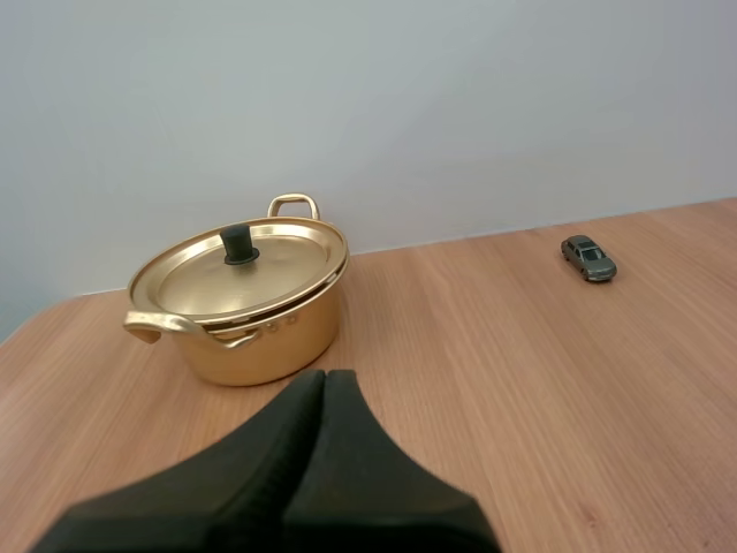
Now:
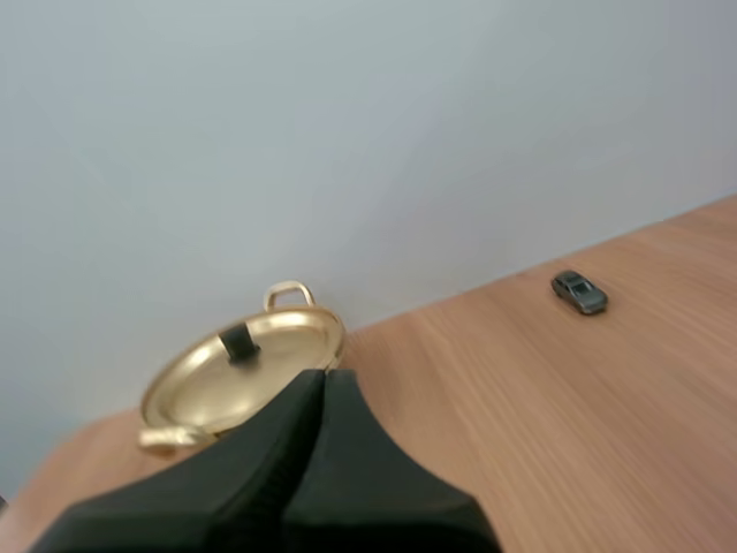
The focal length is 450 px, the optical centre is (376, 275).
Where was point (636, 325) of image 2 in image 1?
[638, 300]
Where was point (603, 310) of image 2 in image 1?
[609, 280]
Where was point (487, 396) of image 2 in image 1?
[478, 341]
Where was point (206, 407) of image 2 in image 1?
[196, 299]
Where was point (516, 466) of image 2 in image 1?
[496, 410]
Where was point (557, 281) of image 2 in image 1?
[568, 244]
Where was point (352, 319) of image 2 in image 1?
[353, 244]
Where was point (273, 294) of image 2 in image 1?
[279, 201]
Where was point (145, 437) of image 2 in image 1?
[131, 316]
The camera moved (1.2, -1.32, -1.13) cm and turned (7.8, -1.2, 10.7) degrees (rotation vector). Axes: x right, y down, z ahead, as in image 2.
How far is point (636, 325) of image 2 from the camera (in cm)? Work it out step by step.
Match in image 1: (638, 300)
Lens distortion: small
Without the rotation = (638, 300) rotated by (-7.8, 1.2, -10.7) degrees = (659, 311)
Shift in x = 659 − 636 = 23 px
Pixels from centre = 659 − 376 = 283 px
Depth = (focal length × move right − pixels from centre × move ahead) / shift = (450 × 1.2 − 283 × (-1.13)) / 23 = (540 − (-319.79)) / 23 = 859.79 / 23 = 37.4 cm
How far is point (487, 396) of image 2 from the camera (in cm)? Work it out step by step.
Match in image 1: (478, 341)
Lens distortion: small
Without the rotation = (478, 341) rotated by (-7.8, 1.2, -10.7) degrees = (507, 383)
Shift in x = 507 − 487 = 20 px
Pixels from centre = 507 − 376 = 131 px
Depth = (focal length × move right − pixels from centre × move ahead) / shift = (450 × 1.2 − 131 × (-1.13)) / 20 = (540 − (-148.03)) / 20 = 688.03 / 20 = 34.4 cm
